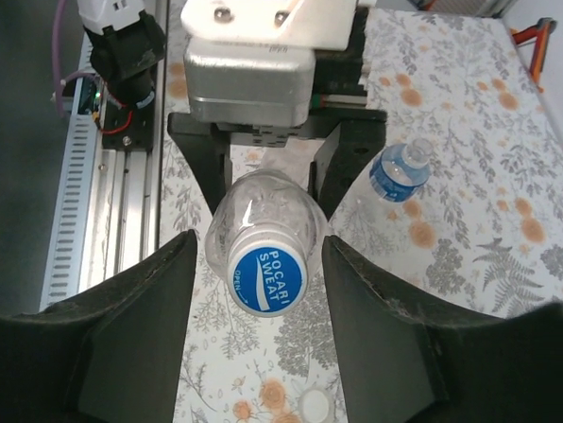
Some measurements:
Q1. Taking the white cap at column 316, row 406 as zero, is the gripper's sideways error toward the camera's right or left? Answer in JSON.
A1. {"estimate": "left"}

Q2. Which answer, right or left, is the mistaken side of the gripper where the white cap at column 316, row 406 sits in the camera view? Answer in JSON.
A2. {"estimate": "left"}

